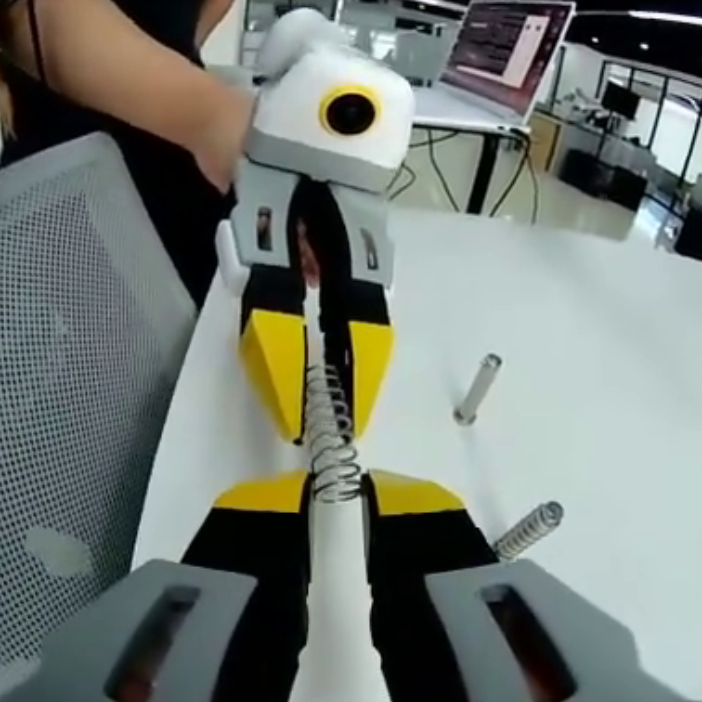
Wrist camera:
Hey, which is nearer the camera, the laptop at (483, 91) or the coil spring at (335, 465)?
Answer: The coil spring is closer to the camera.
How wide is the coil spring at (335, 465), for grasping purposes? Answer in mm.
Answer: My estimate is 17 mm.
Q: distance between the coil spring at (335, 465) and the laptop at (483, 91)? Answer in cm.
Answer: Just about 74 cm.
